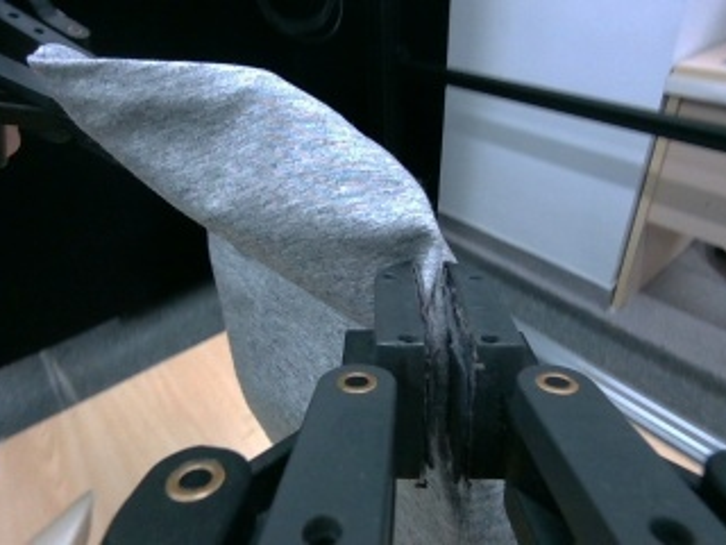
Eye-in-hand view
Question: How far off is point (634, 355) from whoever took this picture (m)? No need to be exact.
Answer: Approximately 1.32 m.

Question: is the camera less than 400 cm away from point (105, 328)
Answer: Yes.

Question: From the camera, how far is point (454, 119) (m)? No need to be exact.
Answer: Approximately 1.71 m.

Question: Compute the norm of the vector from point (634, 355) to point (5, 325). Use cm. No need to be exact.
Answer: Approximately 173 cm.

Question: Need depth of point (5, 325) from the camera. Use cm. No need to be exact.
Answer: Approximately 138 cm.

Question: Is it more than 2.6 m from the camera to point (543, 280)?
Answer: No.

